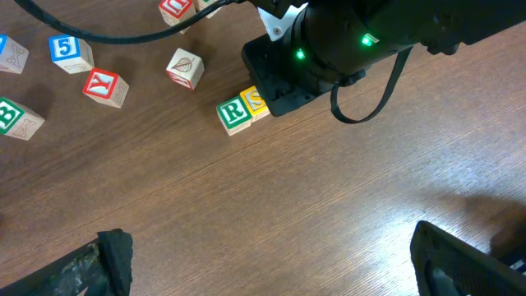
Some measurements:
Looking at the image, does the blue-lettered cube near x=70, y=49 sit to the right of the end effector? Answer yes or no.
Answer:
No
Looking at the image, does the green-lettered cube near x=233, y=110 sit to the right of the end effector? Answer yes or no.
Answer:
No
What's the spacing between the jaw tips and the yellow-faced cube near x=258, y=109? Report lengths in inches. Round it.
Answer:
About 8in
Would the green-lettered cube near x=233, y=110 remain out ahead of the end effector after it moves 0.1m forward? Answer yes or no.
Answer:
Yes
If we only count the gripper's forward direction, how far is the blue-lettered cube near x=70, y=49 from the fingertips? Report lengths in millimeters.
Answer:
About 237mm
